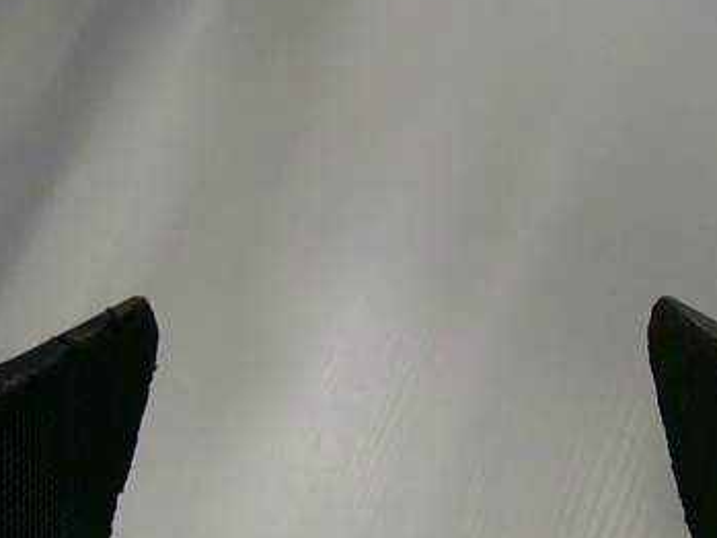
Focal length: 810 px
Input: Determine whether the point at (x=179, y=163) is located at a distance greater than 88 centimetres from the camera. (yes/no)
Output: No
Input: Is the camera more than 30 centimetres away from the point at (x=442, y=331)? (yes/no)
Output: Yes
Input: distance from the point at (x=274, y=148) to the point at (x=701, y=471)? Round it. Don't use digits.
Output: Thirty-nine centimetres
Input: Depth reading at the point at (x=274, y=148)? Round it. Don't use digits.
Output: Forty-eight centimetres
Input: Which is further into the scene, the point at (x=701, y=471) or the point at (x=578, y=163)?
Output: The point at (x=578, y=163)
